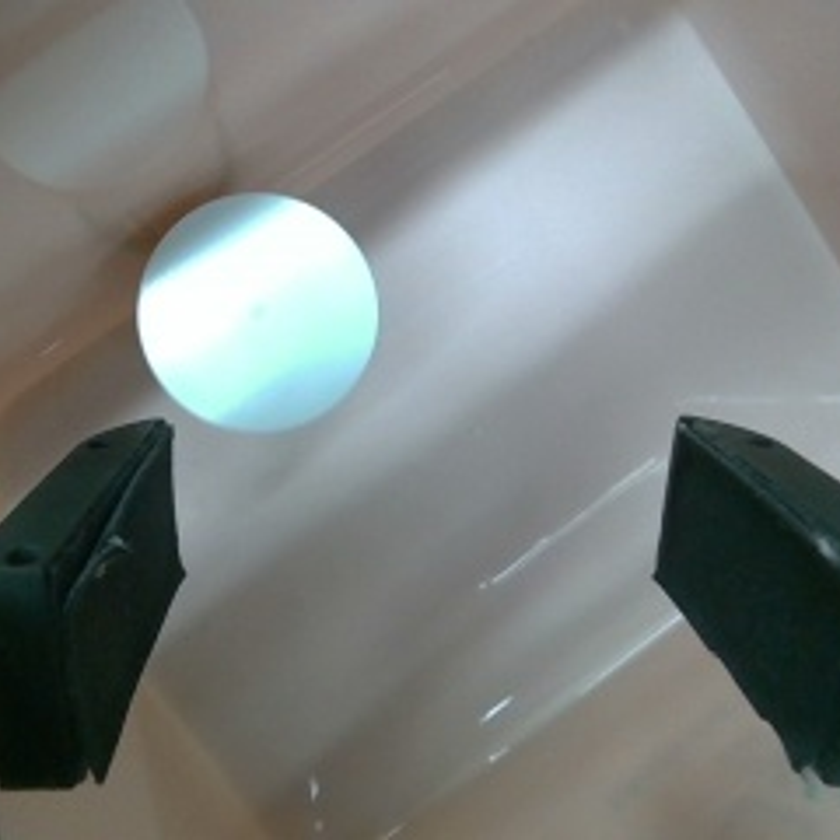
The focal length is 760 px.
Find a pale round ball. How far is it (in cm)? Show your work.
Position in the image: (260, 341)
Edge pixels: (174, 398), (342, 229)
Span in the image = sqrt((342 - 174)^2 + (398 - 229)^2) = 238 px
Actual span ≈ 4.0 cm
Distance from the camera = focal length * actual span / span in the image = 760 * 4.0 / 238 = 12.8 cm
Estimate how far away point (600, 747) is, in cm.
18.3
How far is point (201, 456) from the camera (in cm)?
18.2
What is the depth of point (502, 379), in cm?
18.9
